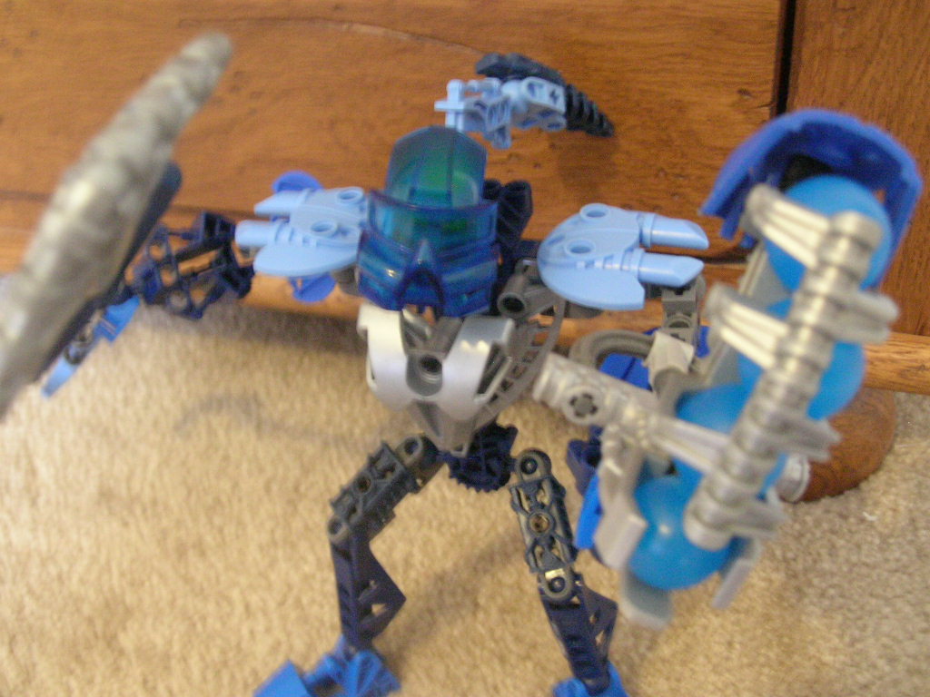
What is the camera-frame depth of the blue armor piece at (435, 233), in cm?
21.7
